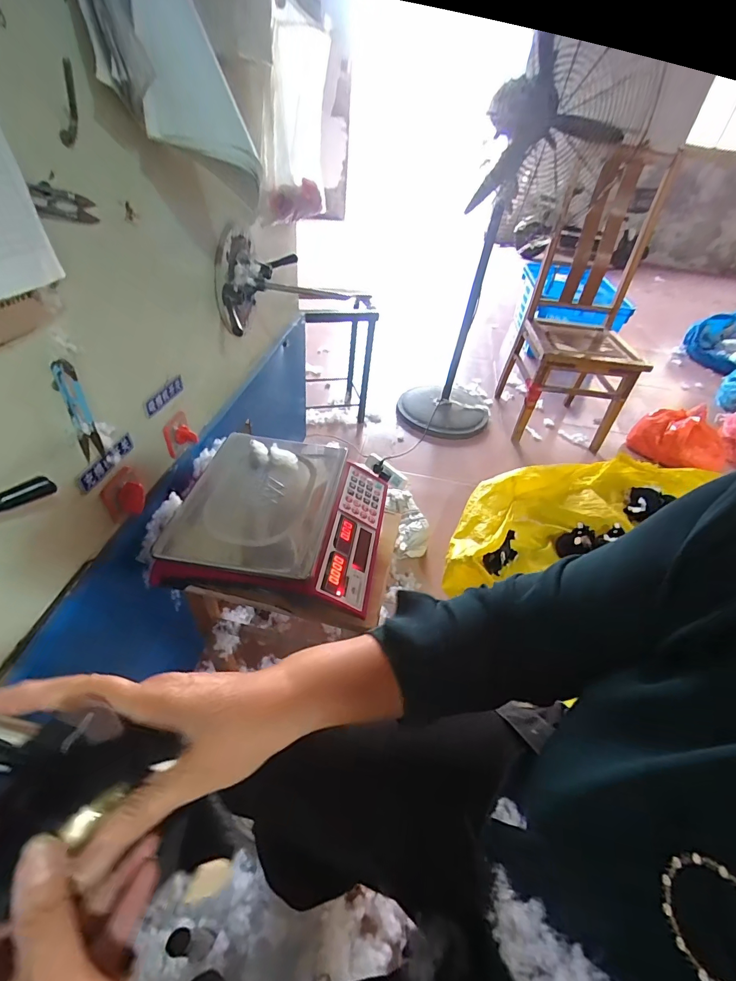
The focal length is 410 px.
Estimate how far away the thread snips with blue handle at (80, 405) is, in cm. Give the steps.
Edges: (59, 358), (99, 457)
True span ≈ 11.8 cm
Span in the image = sqrt((99 - 59)^2 + (457 - 358)^2) = 107 px
Distance from the camera = focal length * true span / span in the image = 410 * 11.8 / 107 = 45.2 cm
